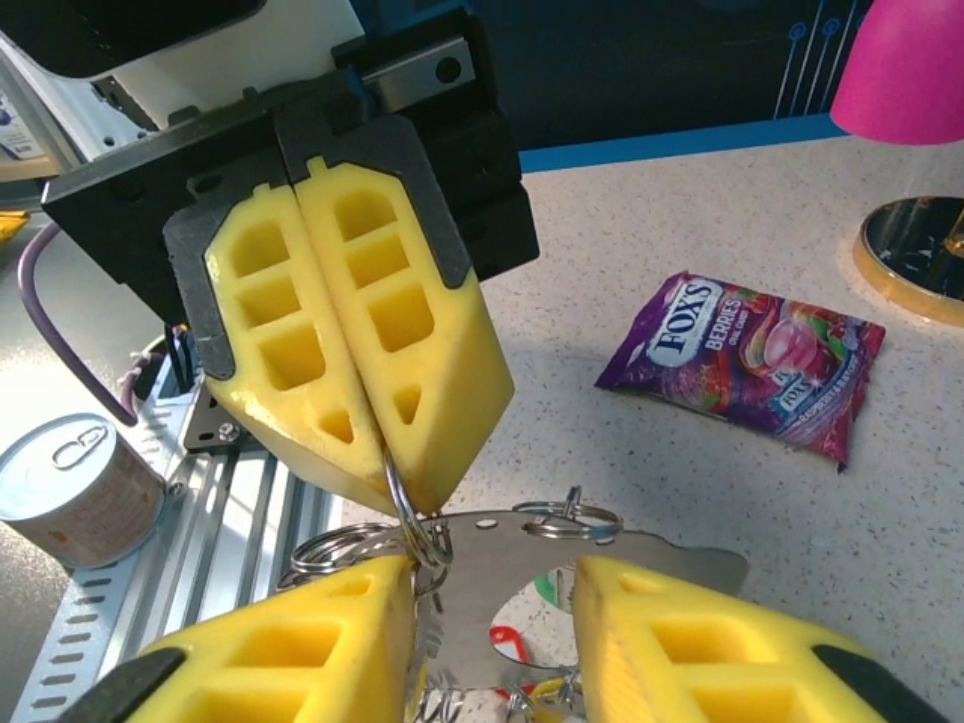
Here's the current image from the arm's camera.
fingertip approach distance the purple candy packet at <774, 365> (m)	0.28
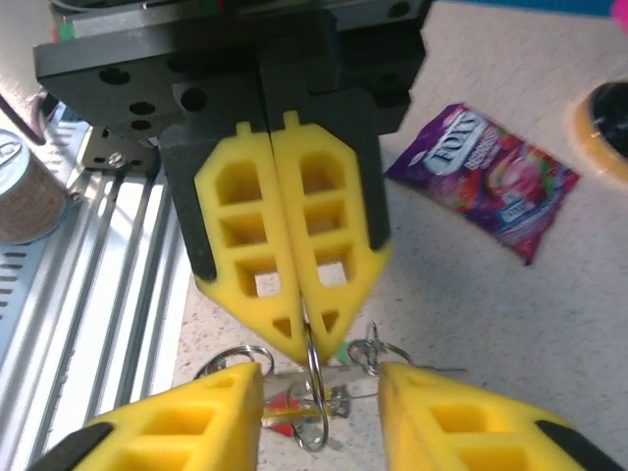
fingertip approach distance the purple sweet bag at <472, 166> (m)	0.31
